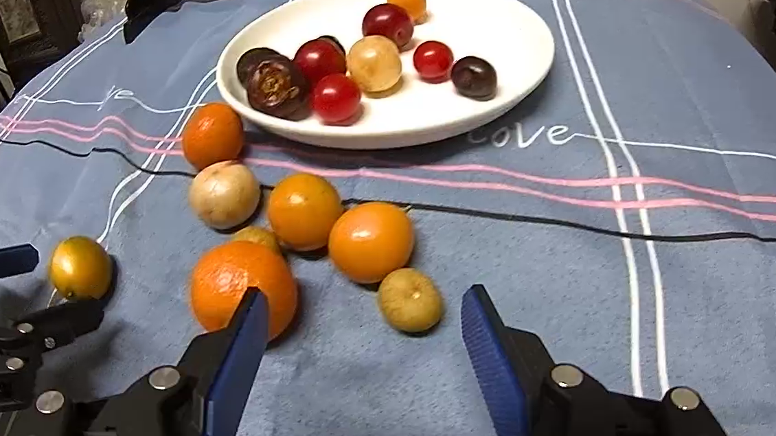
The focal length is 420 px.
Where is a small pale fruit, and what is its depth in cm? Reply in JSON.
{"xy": [410, 300], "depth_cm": 16.1}
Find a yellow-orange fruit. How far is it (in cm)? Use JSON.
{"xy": [80, 267], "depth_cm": 18.7}
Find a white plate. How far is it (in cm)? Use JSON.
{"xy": [511, 97], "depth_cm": 22.5}
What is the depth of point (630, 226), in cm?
18.0
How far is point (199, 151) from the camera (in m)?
0.247
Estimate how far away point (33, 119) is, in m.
0.381
